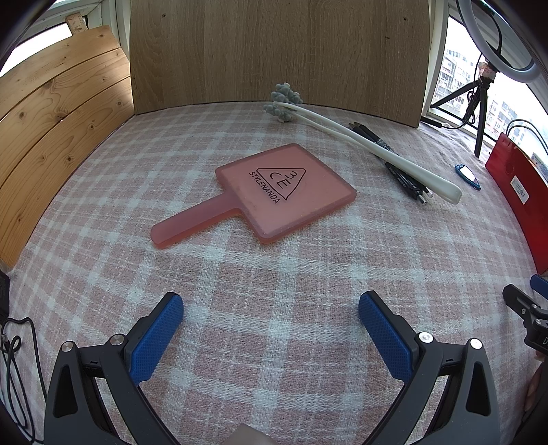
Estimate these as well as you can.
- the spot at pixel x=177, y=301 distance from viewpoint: 10 cm
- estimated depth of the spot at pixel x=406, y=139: 24 cm
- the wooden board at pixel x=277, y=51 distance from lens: 24 cm
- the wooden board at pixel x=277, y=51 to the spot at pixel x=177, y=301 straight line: 35 cm
